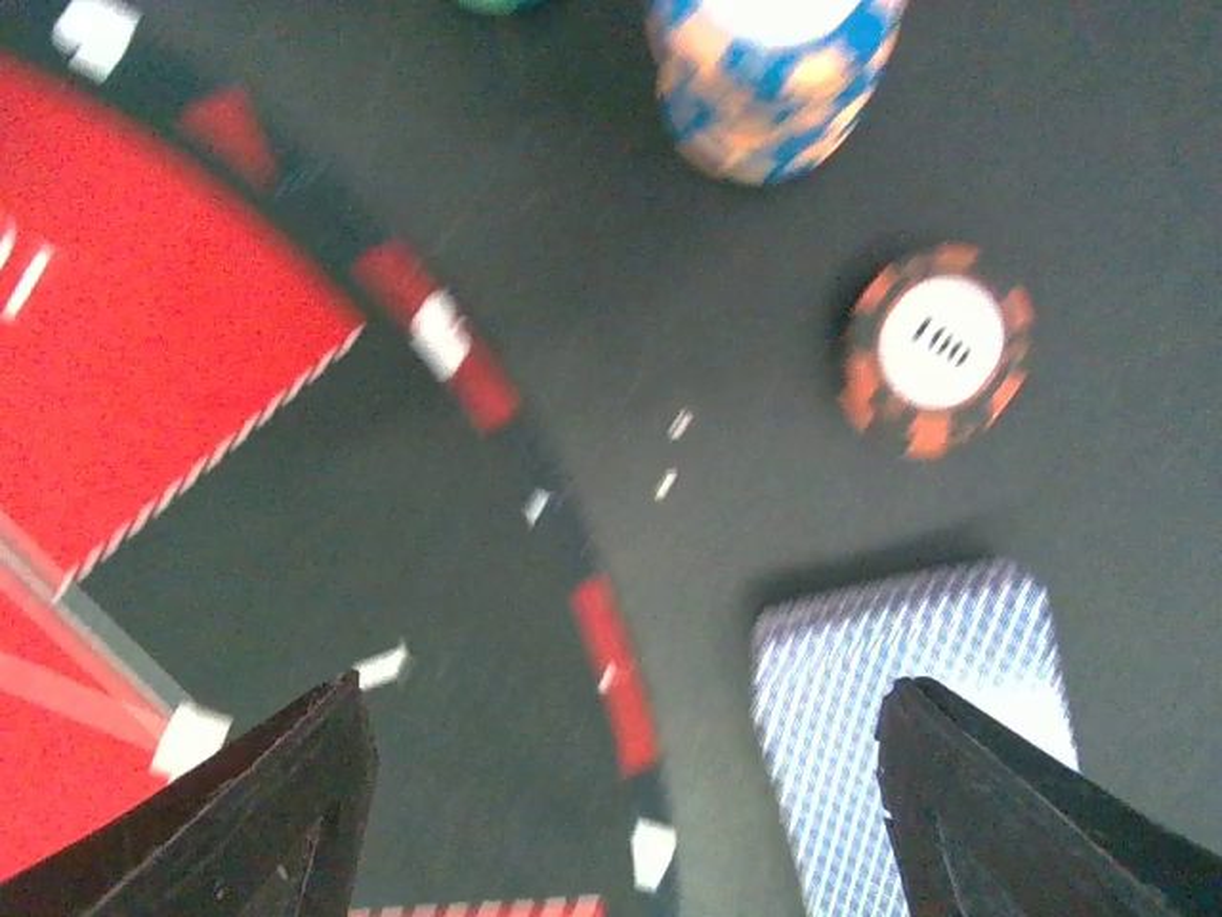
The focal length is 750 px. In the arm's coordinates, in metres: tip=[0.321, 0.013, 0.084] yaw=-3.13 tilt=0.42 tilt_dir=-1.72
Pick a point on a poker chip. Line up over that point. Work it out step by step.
Poker chip: at (940, 333)
Going straight down, the gripper lands at: (600, 594)
Error right in the image ≈ 0.073 m
Error up in the image ≈ 0.057 m
Image right, in the arm's axes = (cos(yaw), sin(yaw)) = (cos(-3.13), sin(-3.13)) = (-1.000, -0.012)
Image up, in the arm's axes = (-sin(yaw), cos(yaw)) = (0.012, -1.000)
Move = error right × image right + error up × image up = 0.073 × (-1.000, -0.012) + 0.057 × (0.012, -1.000) = (-0.072, -0.058) m
Target = tip + move = (0.321, 0.013) + (-0.072, -0.058) = (0.249, -0.045) m
Length of the move = √((-0.072)² + (-0.058)²) = 0.092 m
Lined up to begin with (within 0.02 m)? 0.092 ≥ 0.02, so no
